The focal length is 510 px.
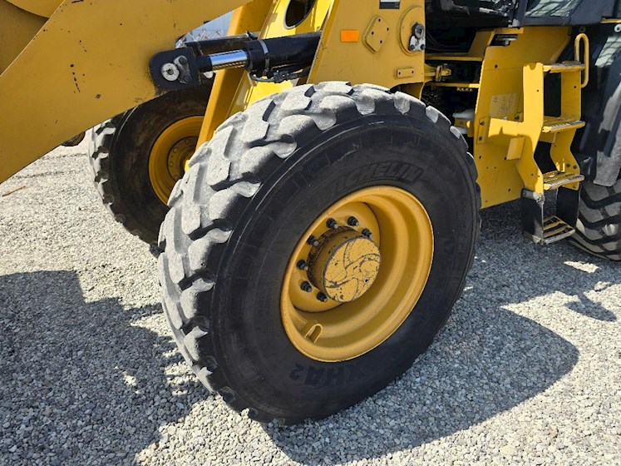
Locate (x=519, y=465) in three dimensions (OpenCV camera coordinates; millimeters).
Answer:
(871, 970, 2141)

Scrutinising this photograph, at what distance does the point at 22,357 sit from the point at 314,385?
168 centimetres

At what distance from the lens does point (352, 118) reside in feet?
6.56

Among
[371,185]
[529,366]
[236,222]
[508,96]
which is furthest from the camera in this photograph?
[508,96]

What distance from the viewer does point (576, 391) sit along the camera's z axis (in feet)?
8.30

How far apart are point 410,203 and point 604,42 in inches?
86.8

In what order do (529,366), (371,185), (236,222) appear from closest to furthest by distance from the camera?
(236,222)
(371,185)
(529,366)

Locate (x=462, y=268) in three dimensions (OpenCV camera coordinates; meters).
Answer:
(0.76, 0.18, 2.56)

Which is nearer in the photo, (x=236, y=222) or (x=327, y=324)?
(x=236, y=222)

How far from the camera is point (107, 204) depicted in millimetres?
3662

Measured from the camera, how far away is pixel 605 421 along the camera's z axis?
235cm

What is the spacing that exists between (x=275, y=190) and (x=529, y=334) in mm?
1906

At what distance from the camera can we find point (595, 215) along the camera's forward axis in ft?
12.0

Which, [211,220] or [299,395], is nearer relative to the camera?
[211,220]

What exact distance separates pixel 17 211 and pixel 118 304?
2.38 meters

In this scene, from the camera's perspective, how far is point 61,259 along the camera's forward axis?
3.90m

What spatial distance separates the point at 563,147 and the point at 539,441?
6.94 ft

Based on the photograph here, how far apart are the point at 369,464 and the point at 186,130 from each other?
262 cm

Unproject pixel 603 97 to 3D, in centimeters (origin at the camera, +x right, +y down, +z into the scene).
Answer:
(194, -89, 339)

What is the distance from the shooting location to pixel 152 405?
2445 millimetres

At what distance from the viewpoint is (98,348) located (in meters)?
2.85

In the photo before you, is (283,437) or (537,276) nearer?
(283,437)

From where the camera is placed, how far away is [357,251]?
7.51 feet
